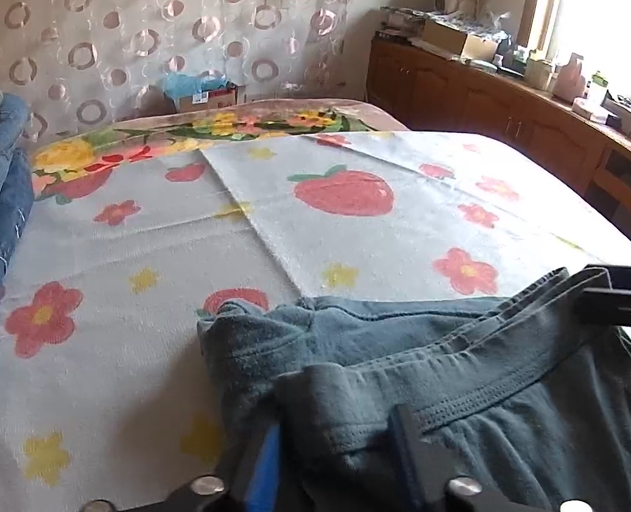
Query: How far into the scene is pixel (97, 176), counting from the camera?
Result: Its depth is about 0.292 meters.
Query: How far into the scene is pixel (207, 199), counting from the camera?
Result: Its depth is about 0.261 meters.
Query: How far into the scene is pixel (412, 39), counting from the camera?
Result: Its depth is about 1.702 meters.
